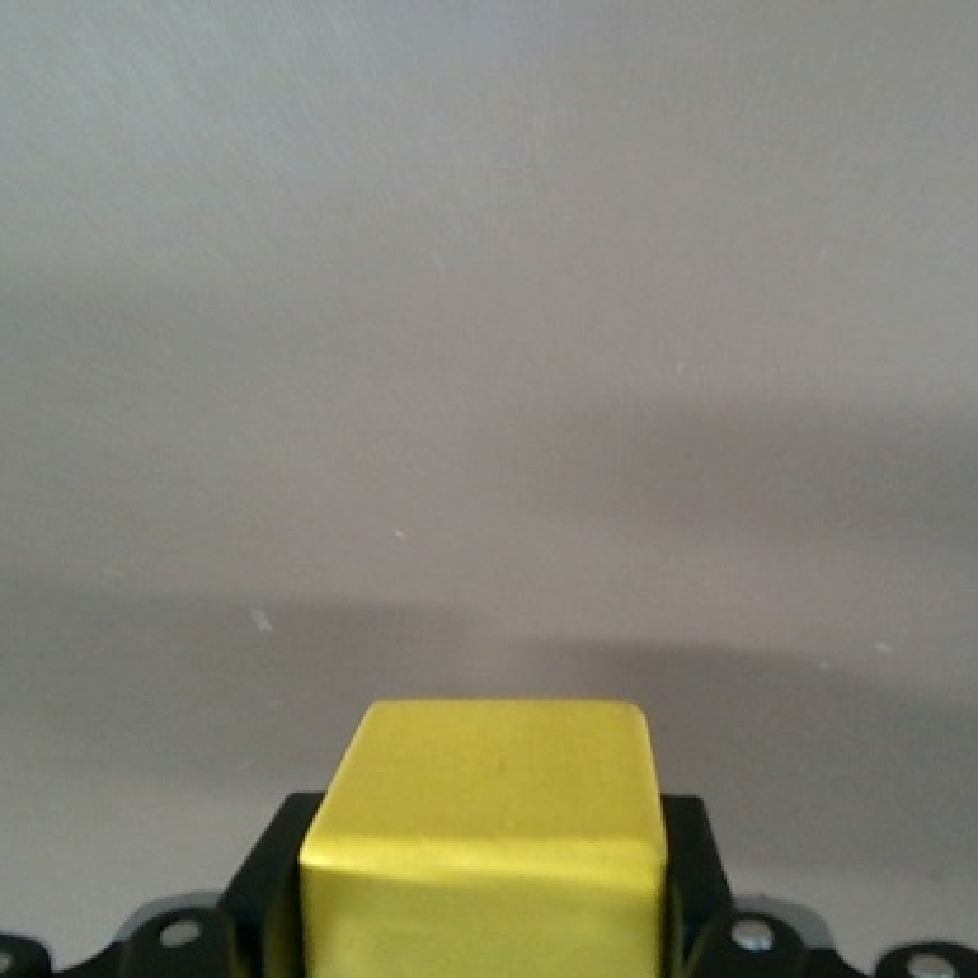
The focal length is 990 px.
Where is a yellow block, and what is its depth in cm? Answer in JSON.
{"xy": [483, 857], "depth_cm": 13.5}
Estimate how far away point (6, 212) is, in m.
0.23
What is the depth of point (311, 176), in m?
0.22
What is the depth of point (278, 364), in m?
0.23
